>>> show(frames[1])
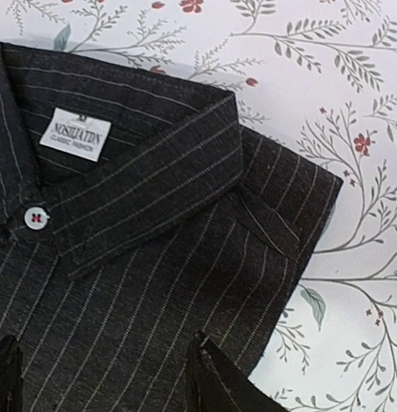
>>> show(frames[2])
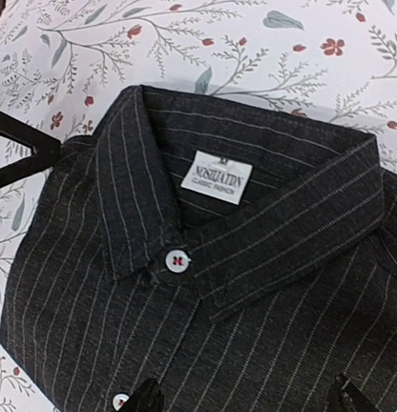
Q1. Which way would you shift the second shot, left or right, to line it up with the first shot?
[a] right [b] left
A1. b

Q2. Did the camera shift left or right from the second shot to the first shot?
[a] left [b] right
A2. b

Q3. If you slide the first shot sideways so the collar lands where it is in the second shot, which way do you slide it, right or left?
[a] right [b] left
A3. a

